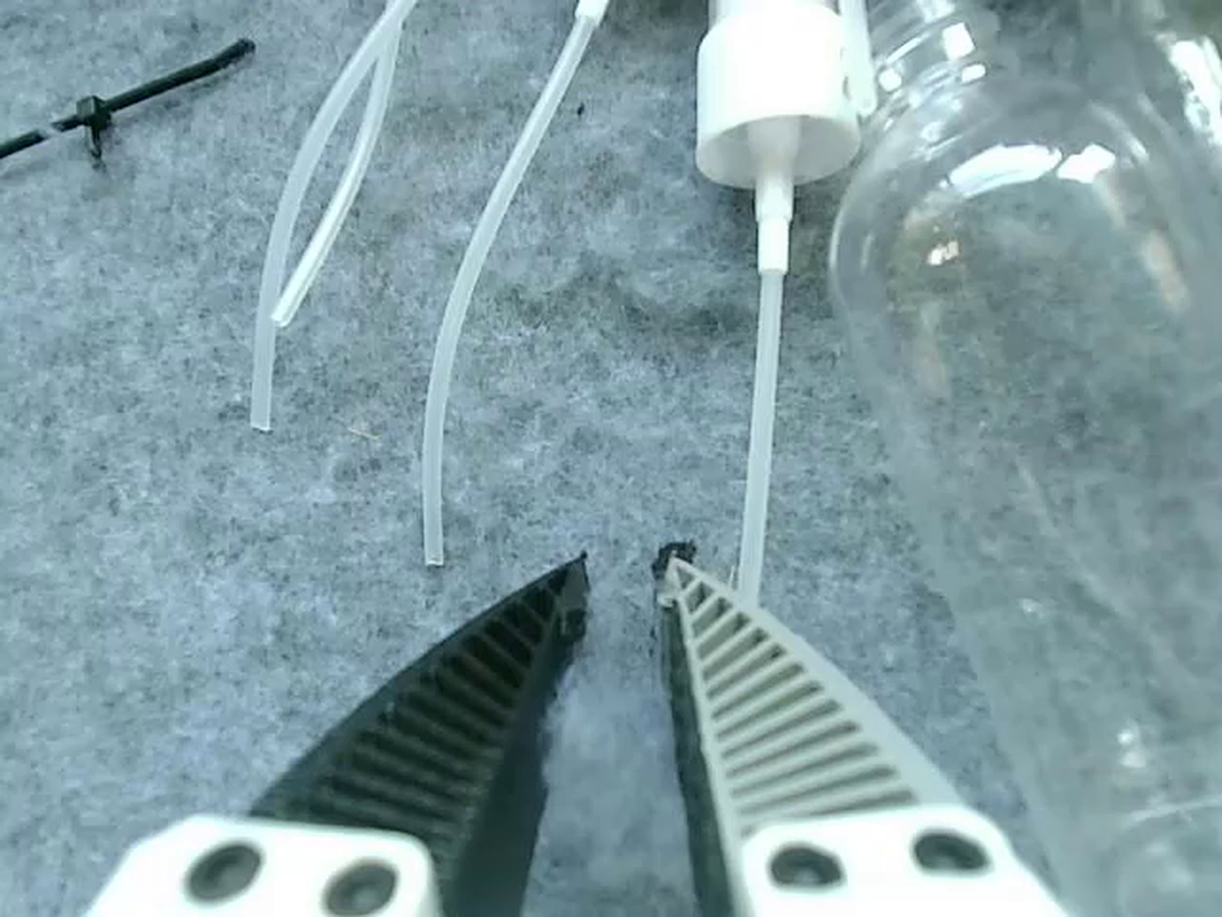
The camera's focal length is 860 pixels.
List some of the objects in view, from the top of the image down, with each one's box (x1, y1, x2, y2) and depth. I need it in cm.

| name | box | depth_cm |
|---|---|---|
| clear plastic bottle | [831, 0, 1222, 917] | 11.9 |
| white spray pump | [697, 0, 876, 606] | 11.4 |
| clear plastic bottle | [1081, 0, 1222, 187] | 12.3 |
| black cable tie | [0, 38, 256, 160] | 16.0 |

